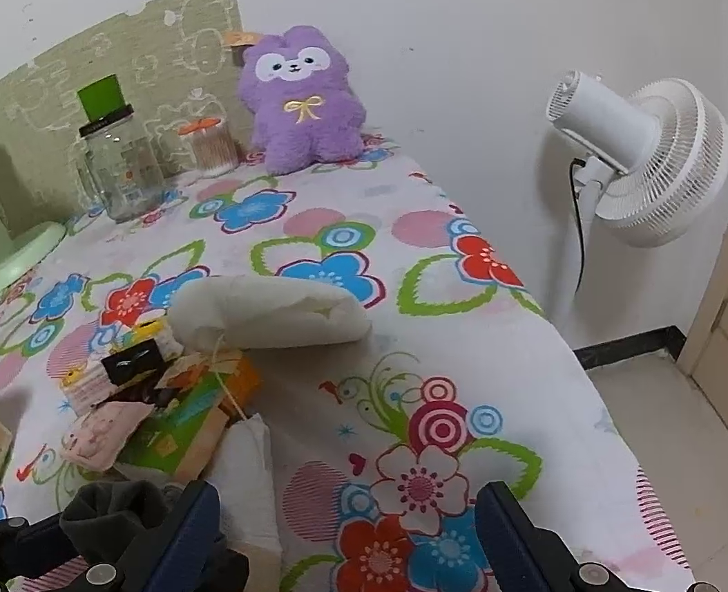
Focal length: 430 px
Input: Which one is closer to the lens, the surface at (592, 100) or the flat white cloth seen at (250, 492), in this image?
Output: That's the flat white cloth seen at (250, 492).
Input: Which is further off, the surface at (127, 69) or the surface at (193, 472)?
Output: The surface at (127, 69) is further away.
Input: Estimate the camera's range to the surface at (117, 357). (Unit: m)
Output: Maybe 0.199 metres.
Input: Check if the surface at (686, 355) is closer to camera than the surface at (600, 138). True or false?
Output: false
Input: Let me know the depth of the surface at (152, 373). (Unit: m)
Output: Looks like 0.209 metres.
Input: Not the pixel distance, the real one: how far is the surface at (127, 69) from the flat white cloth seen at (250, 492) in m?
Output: About 0.608 metres, straight-line.
